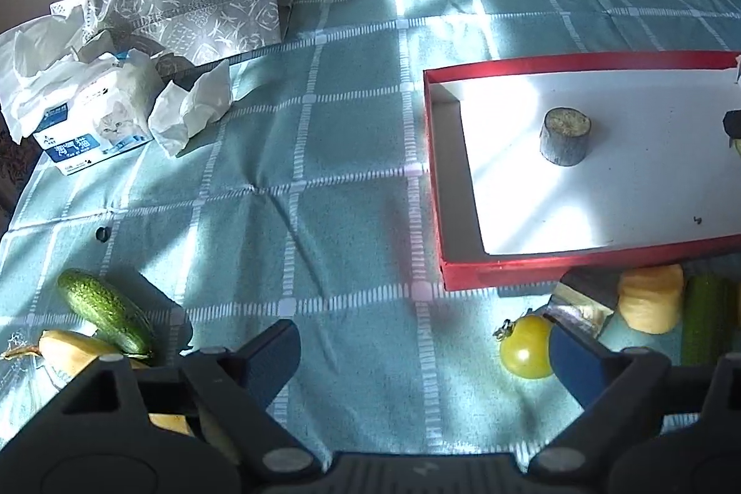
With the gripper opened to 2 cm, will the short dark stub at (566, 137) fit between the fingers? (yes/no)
No.

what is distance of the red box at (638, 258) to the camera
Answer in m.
~0.259 m.

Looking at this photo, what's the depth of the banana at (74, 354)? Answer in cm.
~24.1 cm.

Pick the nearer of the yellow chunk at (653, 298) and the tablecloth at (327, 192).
The yellow chunk.

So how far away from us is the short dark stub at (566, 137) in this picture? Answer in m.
~0.308 m.

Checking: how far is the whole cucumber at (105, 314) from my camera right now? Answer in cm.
~26.3 cm.

